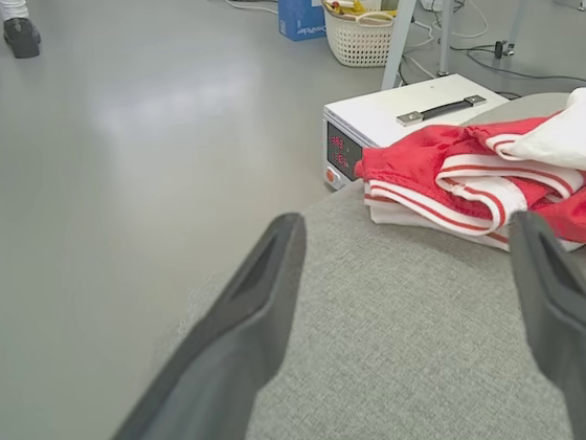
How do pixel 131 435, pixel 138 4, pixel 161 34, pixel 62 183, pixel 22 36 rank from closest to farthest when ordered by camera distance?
pixel 131 435 < pixel 62 183 < pixel 22 36 < pixel 161 34 < pixel 138 4

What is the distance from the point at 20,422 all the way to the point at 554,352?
2.588ft

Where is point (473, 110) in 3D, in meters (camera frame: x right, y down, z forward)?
(0.327, -0.200, 0.882)

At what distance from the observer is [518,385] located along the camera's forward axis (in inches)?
9.22

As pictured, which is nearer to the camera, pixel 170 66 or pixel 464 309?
pixel 464 309

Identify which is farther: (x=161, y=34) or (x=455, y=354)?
(x=161, y=34)

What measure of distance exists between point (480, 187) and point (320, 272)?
10.9 centimetres

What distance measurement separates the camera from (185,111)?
1.343 m

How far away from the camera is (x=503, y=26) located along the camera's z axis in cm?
184.3

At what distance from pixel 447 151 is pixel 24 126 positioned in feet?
4.181

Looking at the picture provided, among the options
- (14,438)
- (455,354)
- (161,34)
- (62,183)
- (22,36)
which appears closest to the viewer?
(455,354)

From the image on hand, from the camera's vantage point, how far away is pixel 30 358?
79.3 centimetres

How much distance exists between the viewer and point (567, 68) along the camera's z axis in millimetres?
1501

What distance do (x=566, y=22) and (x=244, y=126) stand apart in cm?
148.7

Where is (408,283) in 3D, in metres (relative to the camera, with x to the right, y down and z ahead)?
(0.067, 0.037, 0.292)

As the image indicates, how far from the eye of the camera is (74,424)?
71.0 cm

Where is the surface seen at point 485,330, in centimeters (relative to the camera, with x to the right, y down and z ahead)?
(10.1, 5.9, 25.9)

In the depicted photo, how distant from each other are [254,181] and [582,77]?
110.2cm

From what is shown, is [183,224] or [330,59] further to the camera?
[330,59]

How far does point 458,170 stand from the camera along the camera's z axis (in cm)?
29.6

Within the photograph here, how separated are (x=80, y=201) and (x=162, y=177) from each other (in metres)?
0.157

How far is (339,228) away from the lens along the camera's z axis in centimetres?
34.6

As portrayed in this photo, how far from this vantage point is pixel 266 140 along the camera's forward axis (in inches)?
46.89
